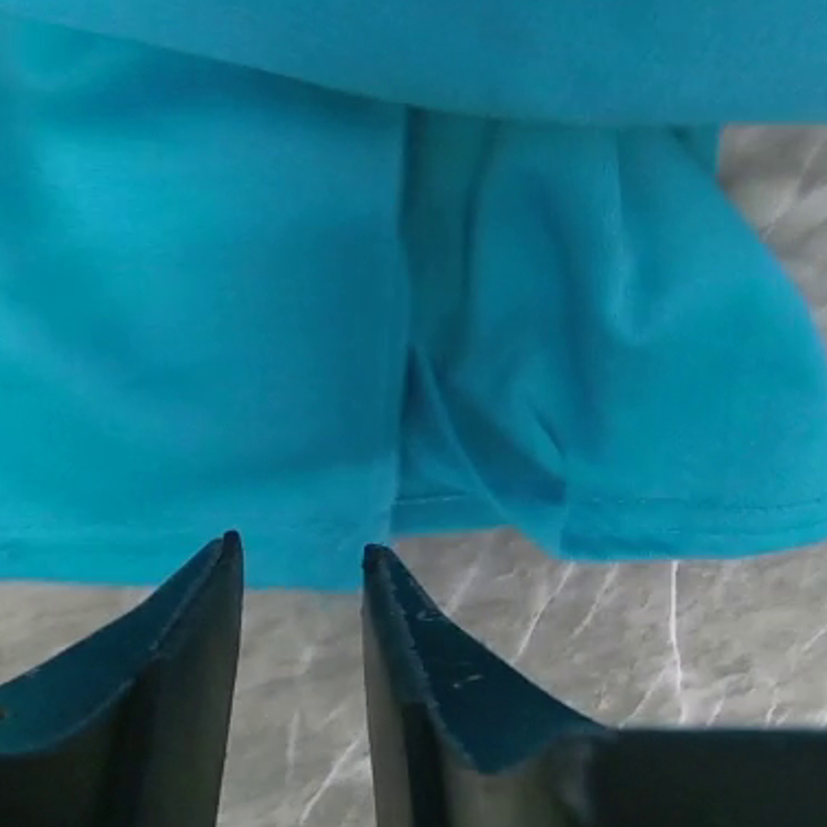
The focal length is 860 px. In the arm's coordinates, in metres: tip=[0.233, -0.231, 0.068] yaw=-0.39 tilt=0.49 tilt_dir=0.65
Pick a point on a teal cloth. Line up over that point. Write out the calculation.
Teal cloth: at (321, 240)
Spot straight below the gripper: (260, 463)
Offset right in the picture ≈ 0.013 m
Offset up in the picture ≈ 0.047 m
Picture right, in the arm's axes = (cos(yaw), sin(yaw)) = (cos(-0.39), sin(-0.39)) = (0.925, -0.380)
Picture up, in the arm's axes = (-sin(yaw), cos(yaw)) = (0.380, 0.925)
Move = offset right · picture right + offset up · picture up = 0.013 · (0.925, -0.380) + 0.047 · (0.380, 0.925) = (0.030, 0.039) m
New position = tip + move = (0.233, -0.231) + (0.030, 0.039) = (0.263, -0.192) m
Length of the move = √(0.030² + 0.039²) = 0.049 m
Lined up already (within 0.02 m)? 0.049 ≥ 0.02, so no
